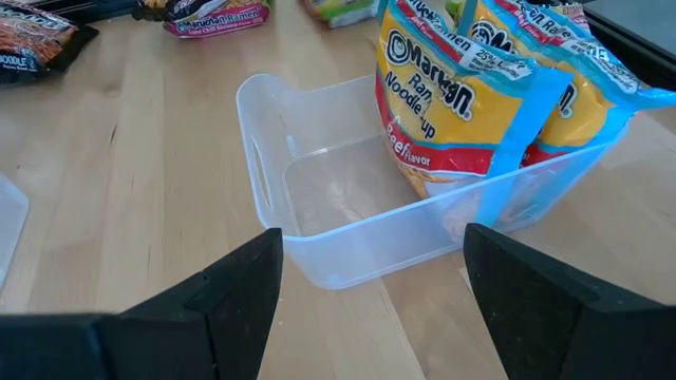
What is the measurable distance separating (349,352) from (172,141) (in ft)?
0.816

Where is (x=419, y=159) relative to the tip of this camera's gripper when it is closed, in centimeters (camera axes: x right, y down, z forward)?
(3.6, -3.4, 8.4)

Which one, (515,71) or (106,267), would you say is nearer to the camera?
(515,71)

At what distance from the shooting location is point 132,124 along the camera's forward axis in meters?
0.347

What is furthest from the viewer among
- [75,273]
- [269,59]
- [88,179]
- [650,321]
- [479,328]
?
[269,59]

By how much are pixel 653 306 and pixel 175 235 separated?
26.6 cm

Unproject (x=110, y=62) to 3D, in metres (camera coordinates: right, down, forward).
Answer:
(-0.286, -0.157, 0.427)

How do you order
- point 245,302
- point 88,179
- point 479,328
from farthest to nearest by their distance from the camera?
point 88,179
point 479,328
point 245,302

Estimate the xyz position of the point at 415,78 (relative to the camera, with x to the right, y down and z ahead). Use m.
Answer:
(0.044, -0.062, 0.195)

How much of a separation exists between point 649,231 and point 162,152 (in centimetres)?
38.1

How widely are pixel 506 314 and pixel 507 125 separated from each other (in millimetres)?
103

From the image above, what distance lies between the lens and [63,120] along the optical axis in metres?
0.363

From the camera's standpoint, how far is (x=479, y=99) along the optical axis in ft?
0.523

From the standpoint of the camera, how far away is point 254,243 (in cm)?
9.4

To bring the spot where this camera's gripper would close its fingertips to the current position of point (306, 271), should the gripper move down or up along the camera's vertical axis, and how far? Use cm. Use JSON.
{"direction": "down", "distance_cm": 2.8}

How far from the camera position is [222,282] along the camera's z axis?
0.232 feet

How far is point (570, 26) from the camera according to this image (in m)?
0.189

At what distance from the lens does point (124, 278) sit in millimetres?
240

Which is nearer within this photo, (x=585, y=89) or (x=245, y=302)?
(x=245, y=302)

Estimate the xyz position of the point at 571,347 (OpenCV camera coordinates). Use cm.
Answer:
(4.3, 2.9, 6.2)

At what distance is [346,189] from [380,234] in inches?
4.02

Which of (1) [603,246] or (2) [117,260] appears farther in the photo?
(2) [117,260]

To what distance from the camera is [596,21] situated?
33.9 centimetres

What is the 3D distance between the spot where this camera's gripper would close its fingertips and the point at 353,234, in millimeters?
50

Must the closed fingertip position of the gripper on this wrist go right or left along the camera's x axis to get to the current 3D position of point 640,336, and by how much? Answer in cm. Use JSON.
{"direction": "right", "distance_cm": 3.4}

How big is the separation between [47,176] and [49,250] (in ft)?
0.298

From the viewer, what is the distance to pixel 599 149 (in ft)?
0.531
